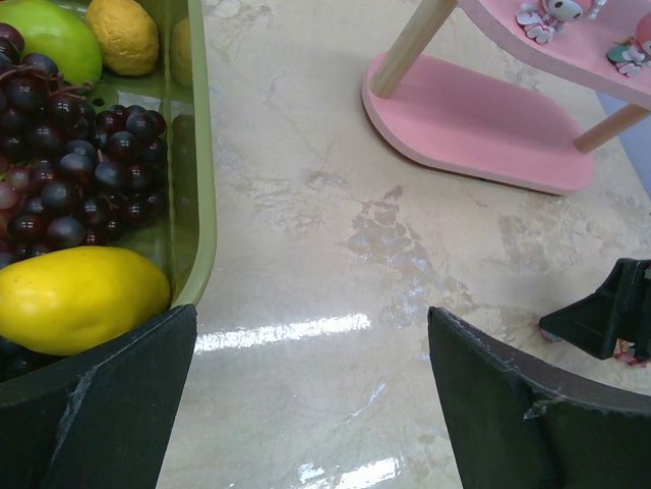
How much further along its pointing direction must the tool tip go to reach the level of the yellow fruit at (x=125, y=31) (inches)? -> 10.6
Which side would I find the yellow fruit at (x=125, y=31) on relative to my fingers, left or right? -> left
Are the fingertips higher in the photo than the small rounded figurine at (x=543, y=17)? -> no
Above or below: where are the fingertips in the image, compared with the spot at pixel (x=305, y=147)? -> below
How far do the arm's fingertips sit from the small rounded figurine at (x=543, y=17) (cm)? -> 33.8
